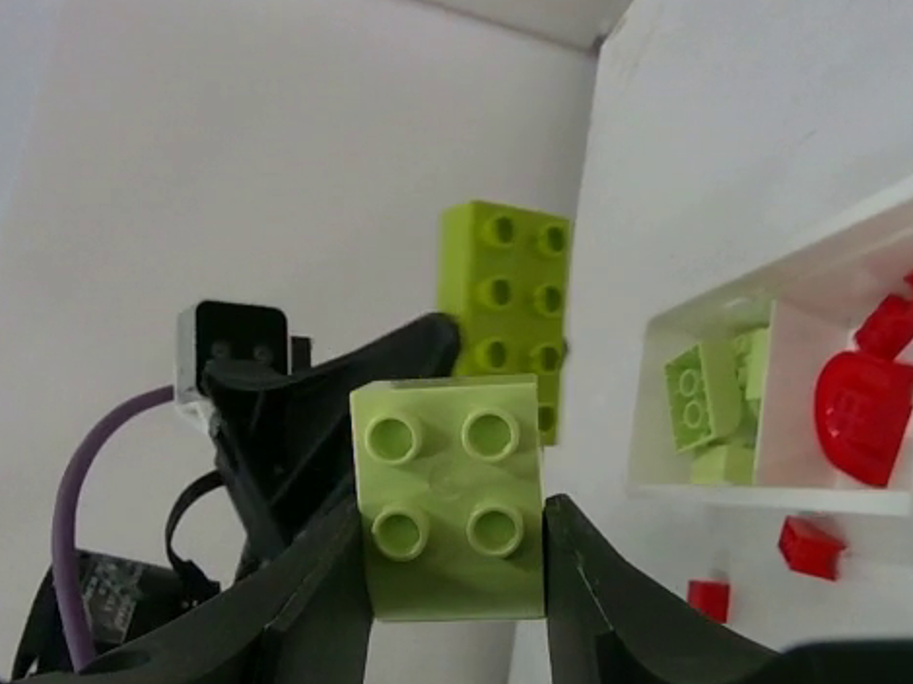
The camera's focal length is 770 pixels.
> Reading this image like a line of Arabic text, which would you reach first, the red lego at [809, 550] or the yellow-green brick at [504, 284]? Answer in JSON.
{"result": "the red lego"}
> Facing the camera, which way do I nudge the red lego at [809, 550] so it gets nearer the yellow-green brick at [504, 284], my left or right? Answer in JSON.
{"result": "right"}
